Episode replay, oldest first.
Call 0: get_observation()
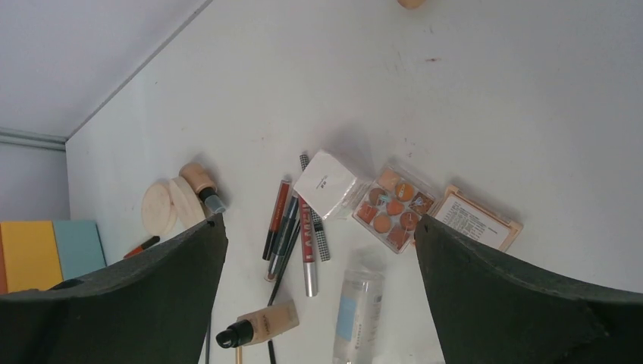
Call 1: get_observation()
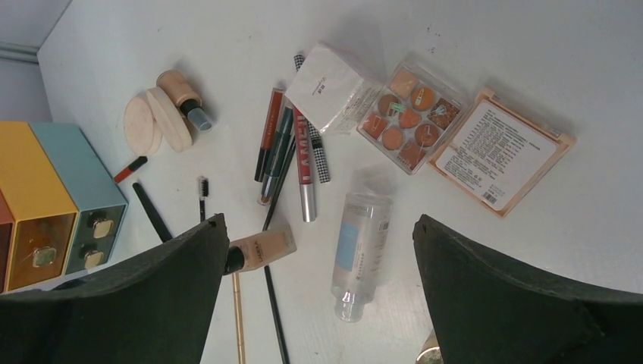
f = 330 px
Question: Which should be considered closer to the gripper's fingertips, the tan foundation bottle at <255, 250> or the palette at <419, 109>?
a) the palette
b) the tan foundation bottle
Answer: a

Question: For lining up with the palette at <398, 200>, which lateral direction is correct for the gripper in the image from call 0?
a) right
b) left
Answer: a

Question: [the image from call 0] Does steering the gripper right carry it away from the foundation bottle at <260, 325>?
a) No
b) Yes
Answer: b

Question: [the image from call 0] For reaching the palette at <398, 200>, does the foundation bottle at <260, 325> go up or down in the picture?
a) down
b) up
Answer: b

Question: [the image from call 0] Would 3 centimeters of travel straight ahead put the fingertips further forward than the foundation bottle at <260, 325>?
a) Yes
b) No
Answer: a

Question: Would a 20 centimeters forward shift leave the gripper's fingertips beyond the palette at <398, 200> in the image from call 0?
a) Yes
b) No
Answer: a

